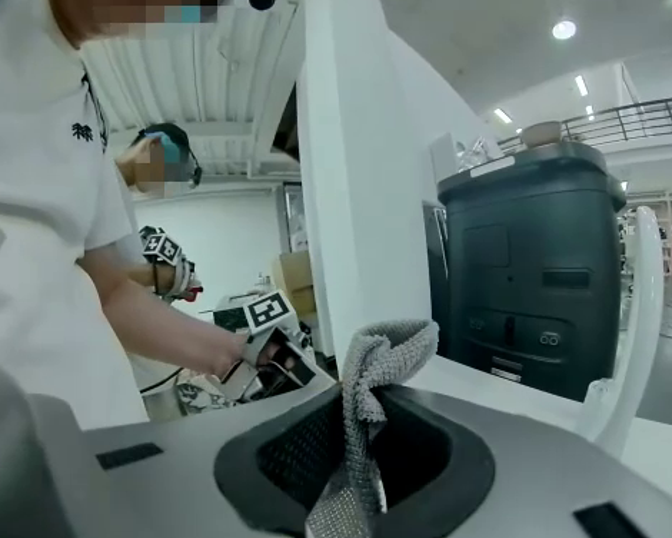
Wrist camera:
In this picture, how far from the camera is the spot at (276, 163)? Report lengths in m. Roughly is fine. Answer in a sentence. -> From where the picture was taken, the spot at (276, 163) is about 3.11 m away.
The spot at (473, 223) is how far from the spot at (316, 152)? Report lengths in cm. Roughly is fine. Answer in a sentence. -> The estimated distance from the spot at (473, 223) to the spot at (316, 152) is 53 cm.
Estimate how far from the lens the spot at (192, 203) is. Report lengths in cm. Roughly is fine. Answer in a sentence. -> The depth of the spot at (192, 203) is 291 cm.
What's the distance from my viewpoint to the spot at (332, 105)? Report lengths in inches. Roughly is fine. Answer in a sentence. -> The distance between the lens and the spot at (332, 105) is 19 in.
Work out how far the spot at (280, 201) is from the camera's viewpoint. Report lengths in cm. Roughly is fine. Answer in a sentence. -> The z-distance from the camera to the spot at (280, 201) is 246 cm.
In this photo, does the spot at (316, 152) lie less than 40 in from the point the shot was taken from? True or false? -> True
